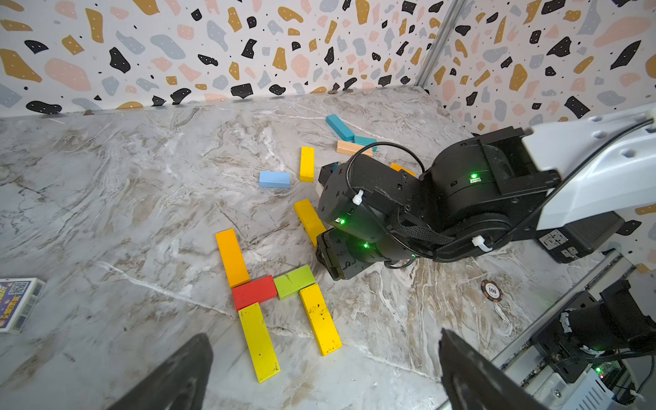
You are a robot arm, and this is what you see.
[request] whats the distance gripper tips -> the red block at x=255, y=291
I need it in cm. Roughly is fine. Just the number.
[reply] 27
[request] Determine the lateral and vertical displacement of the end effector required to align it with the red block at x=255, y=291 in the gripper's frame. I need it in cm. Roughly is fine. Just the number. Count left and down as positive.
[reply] 10, 16
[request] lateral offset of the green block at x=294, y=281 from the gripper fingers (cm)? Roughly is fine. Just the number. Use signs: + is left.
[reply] 5
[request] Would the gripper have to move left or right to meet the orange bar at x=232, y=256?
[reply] left
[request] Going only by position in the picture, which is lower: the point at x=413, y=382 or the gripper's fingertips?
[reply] the point at x=413, y=382
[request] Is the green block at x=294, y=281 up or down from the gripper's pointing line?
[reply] down
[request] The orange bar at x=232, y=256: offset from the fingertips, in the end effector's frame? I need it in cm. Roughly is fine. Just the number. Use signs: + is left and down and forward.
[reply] 14, 13, 23
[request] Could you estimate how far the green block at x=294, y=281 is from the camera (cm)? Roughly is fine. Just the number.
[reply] 36
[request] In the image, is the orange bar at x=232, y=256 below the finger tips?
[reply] no
